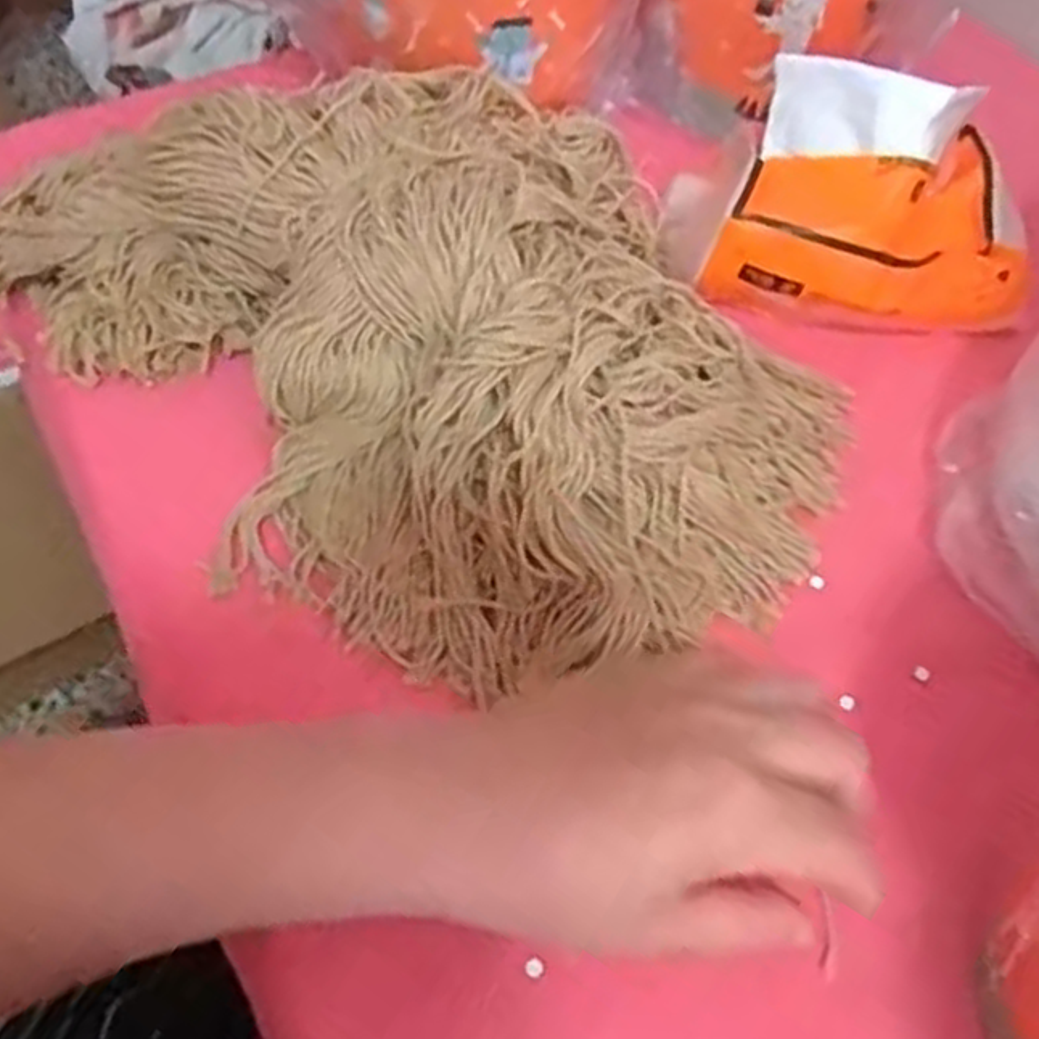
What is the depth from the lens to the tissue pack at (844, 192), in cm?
46.9
